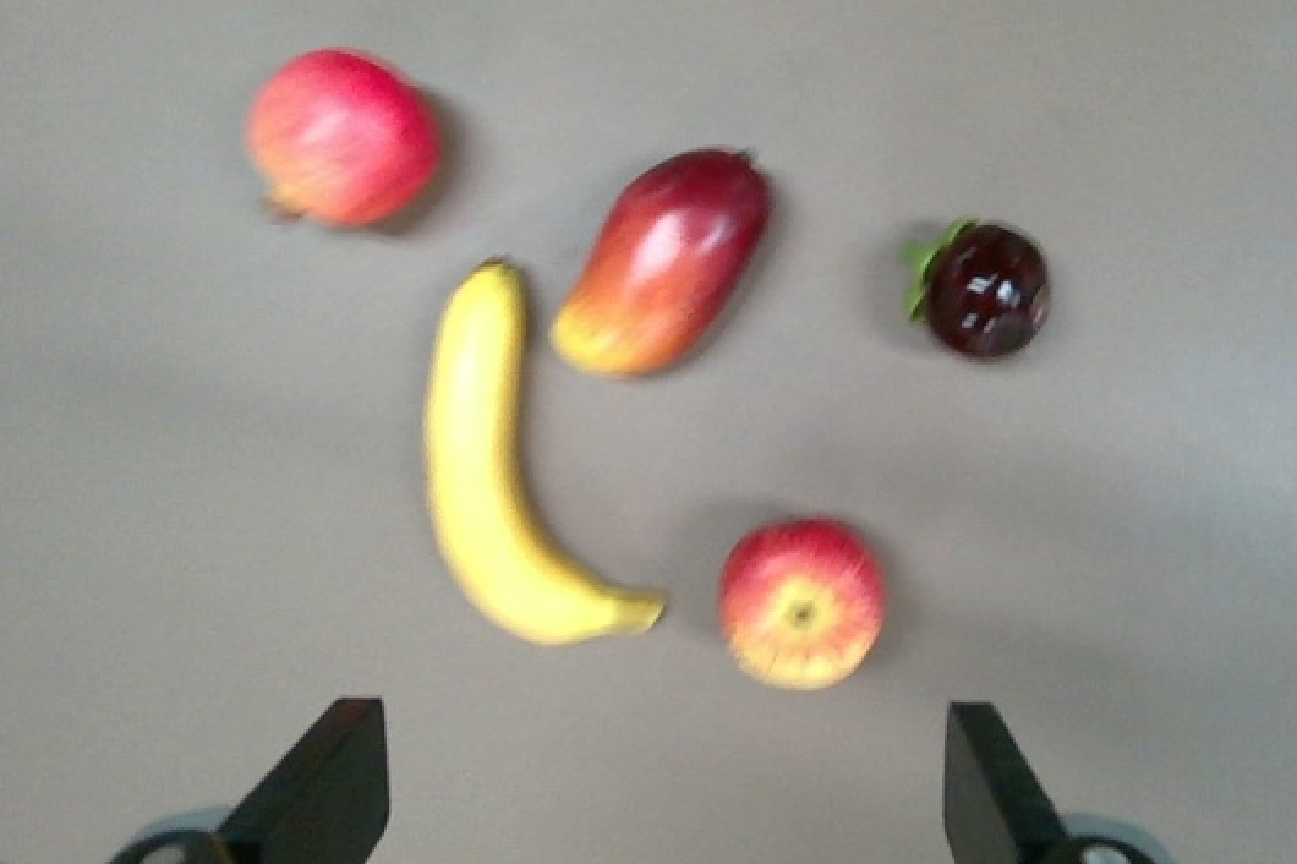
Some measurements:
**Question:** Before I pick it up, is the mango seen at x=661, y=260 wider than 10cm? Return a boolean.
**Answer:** false

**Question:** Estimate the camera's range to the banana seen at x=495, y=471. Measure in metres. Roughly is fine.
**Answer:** It's 0.45m away.

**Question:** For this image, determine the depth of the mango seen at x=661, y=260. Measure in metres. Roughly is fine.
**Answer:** Estimated at 0.41m.

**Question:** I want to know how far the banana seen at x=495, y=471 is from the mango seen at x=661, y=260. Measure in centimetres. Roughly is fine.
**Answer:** Just about 13cm.

